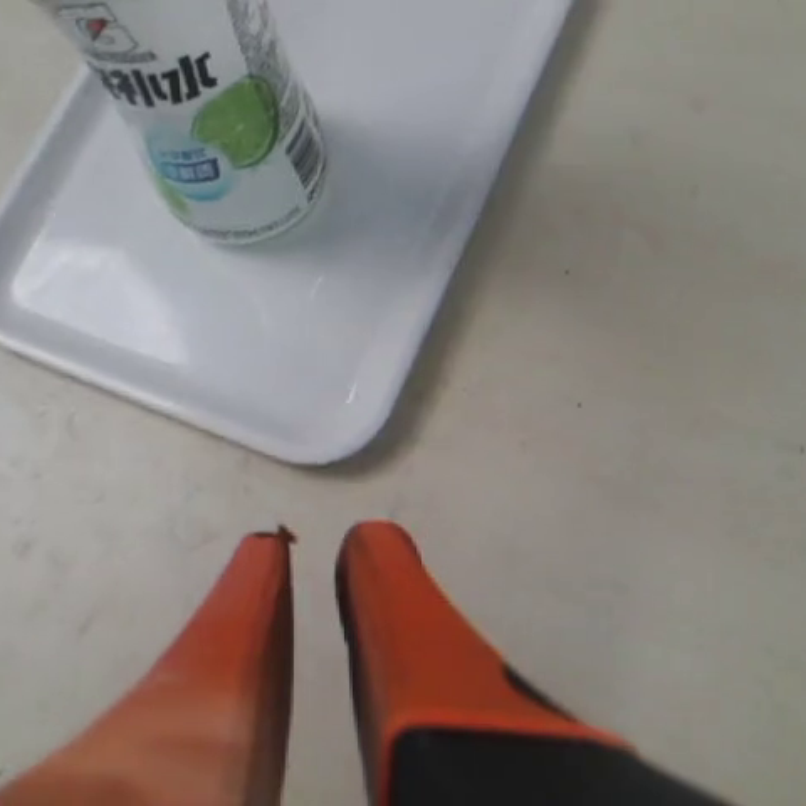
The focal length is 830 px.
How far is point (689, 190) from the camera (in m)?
0.338
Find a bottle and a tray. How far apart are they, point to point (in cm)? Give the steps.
Bottle: pixel (195, 74), depth ≈ 26.0 cm
Tray: pixel (277, 345), depth ≈ 33.7 cm
Offset across the image ≈ 8.5 cm
Depth offset = 33.7 − 26.0 = 7.7 cm
Total distance = √(offset across the image² + depth offset²) = √(8.5² + 7.7²) = 11.5 cm
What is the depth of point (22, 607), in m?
0.315
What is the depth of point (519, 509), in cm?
29.9
